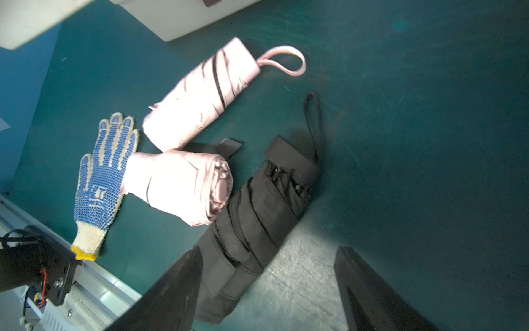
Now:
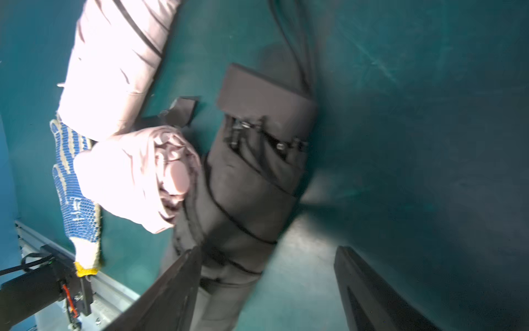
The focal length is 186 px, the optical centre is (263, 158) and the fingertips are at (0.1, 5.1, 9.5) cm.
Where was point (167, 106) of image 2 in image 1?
[218, 140]
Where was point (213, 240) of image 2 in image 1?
[246, 234]
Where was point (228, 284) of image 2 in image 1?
[246, 269]
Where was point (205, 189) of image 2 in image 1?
[248, 201]
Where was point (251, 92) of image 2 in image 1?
[286, 155]
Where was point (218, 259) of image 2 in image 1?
[246, 247]
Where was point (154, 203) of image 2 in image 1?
[204, 204]
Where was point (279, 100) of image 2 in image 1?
[302, 163]
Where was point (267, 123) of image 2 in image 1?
[293, 173]
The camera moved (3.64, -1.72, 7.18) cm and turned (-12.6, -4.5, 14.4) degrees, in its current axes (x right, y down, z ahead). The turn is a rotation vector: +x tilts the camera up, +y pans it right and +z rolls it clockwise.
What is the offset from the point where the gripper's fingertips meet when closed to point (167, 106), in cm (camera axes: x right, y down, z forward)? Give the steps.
In image 1: (218, 140)
Lens distortion: small
Corrected for the turn = (218, 140) rotated by (12.6, 4.5, -14.4) degrees = (223, 109)
Parallax in x = 223 - 167 = 56 px
Pixels from centre = 223 - 263 = -40 px
Depth = (focal length * move right - pixels from centre * move ahead) / parallax = (186 * 3.64 - (-40) * 7.18) / 56 = (677.04 - (-287.2)) / 56 = 964.24 / 56 = 17.2 cm
Right of the camera: about -8.9 cm
Down from the camera: about -4.5 cm
Offset = (right, down, depth) - fingertips = (-8.9, -4.5, 17.2) - (0.1, 5.1, 9.5) = (-9.0, -9.6, 7.7) cm
Between the fingers? no
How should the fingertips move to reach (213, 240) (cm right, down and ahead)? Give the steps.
In image 1: (246, 234)
Lens distortion: small
Corrected for the turn = (246, 234) rotated by (12.6, 4.5, -14.4) degrees = (274, 190)
Parallax in x = 274 - 213 = 61 px
Pixels from centre = 274 - 263 = 11 px
Depth = (focal length * move right - pixels from centre * move ahead) / parallax = (186 * 3.64 - 11 * 7.18) / 61 = (677.04 - 78.98) / 61 = 598.06 / 61 = 9.8 cm
Right of the camera: about -2.6 cm
Down from the camera: about 4.0 cm
Offset = (right, down, depth) - fingertips = (-2.6, 4.0, 9.8) - (0.1, 5.1, 9.5) = (-2.7, -1.1, 0.3) cm
Between the fingers? maybe
